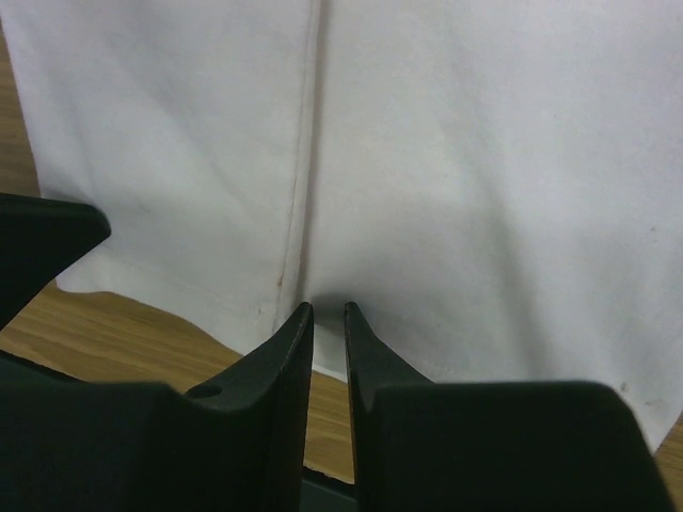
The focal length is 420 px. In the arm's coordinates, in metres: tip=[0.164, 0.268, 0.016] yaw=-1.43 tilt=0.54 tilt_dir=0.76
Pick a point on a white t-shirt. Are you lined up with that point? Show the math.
White t-shirt: pixel (482, 189)
Spot straight below the gripper: (329, 309)
Error right in the picture ≈ 0.047 m
Error up in the picture ≈ 0.049 m
Picture right, in the arm's axes = (cos(yaw), sin(yaw)) = (cos(-1.43), sin(-1.43)) = (0.140, -0.990)
Picture up, in the arm's axes = (-sin(yaw), cos(yaw)) = (0.990, 0.140)
Move = error right * picture right + error up * picture up = 0.047 * (0.140, -0.990) + 0.049 * (0.990, 0.140) = (0.055, -0.040) m
Target = tip + move = (0.164, 0.268) + (0.055, -0.040) = (0.219, 0.228) m
Length of the move = sqrt(0.055^2 + (-0.040)^2) = 0.068 m
Lined up (within 0.02 m)? 0.068 >= 0.02, so no
